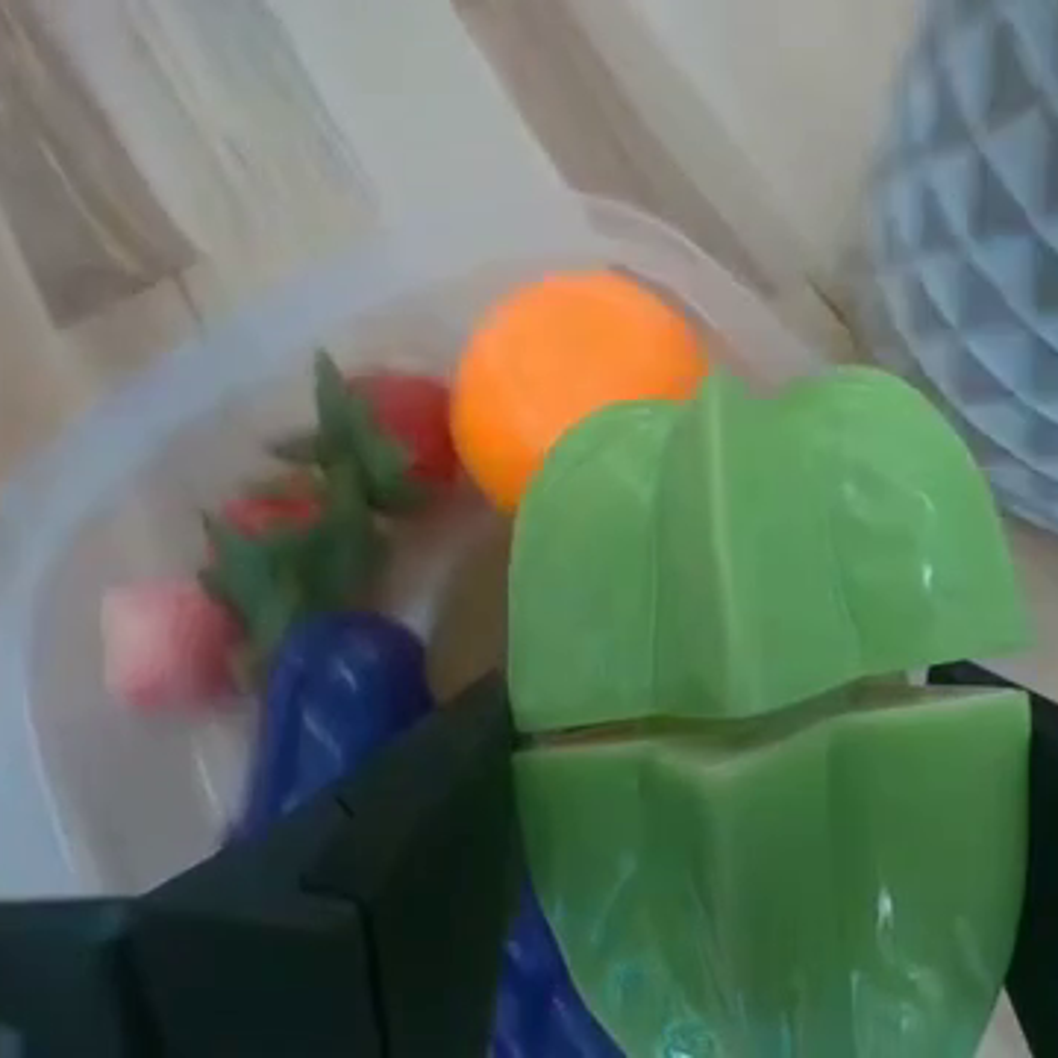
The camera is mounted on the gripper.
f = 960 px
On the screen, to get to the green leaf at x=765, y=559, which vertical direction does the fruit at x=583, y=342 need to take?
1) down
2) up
1

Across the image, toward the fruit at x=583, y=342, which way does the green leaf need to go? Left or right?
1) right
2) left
2

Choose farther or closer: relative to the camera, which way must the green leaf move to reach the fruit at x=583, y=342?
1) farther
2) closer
1

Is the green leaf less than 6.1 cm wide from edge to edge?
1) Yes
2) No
1

